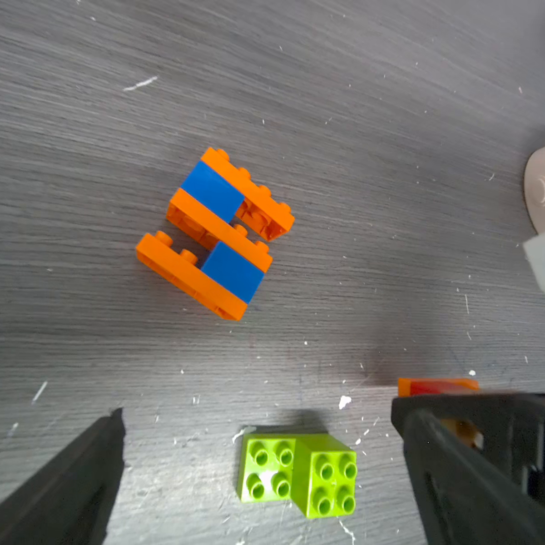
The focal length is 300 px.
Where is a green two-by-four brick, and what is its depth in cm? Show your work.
Pixel: (298, 468)
Endpoints: (239, 475), (356, 475)
Apparent size = 356 - 239 = 117 px
Actual size ≈ 6.8 cm
Depth = focal length · actual size / apparent size = 300 · 6.8 / 117 = 17.4 cm
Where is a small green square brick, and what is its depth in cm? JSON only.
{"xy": [268, 449], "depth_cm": 18.3}
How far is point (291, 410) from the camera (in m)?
0.202
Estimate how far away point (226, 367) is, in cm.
18.9
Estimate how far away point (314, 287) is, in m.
0.221
